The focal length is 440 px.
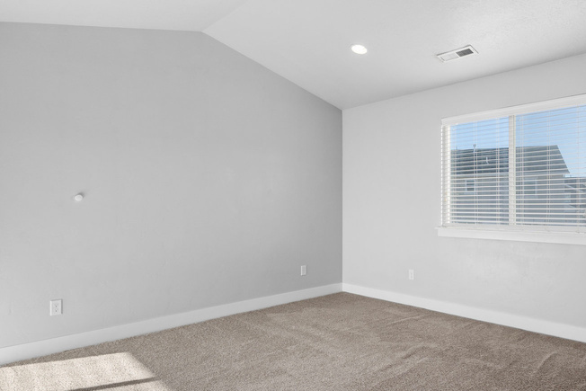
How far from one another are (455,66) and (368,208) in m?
2.09

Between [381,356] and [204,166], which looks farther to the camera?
[204,166]

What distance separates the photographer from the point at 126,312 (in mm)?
4245

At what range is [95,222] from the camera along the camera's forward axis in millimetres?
4110

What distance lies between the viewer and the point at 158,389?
302 centimetres

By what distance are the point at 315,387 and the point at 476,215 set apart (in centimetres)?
254

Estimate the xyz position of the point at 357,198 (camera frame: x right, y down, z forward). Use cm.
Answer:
(87, 4, 572)

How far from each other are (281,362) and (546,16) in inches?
130

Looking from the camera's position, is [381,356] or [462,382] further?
[381,356]

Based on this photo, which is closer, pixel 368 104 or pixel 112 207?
pixel 112 207

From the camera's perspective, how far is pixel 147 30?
442 centimetres

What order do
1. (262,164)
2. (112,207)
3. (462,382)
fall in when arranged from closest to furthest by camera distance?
(462,382) → (112,207) → (262,164)

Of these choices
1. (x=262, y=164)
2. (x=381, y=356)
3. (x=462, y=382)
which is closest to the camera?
(x=462, y=382)

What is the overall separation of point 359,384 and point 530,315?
2010 millimetres

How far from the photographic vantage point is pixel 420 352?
3408mm

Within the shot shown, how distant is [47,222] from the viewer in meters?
3.89

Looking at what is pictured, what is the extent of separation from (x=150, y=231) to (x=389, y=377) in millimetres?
2605

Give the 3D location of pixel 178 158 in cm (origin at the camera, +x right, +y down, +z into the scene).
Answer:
(-108, -36, 457)

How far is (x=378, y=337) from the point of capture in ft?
12.6

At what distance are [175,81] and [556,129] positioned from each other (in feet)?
11.9

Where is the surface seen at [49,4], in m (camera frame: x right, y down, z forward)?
(-1.72, -1.38, 3.56)

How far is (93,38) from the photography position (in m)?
4.15

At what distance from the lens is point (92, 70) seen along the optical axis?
13.6 ft
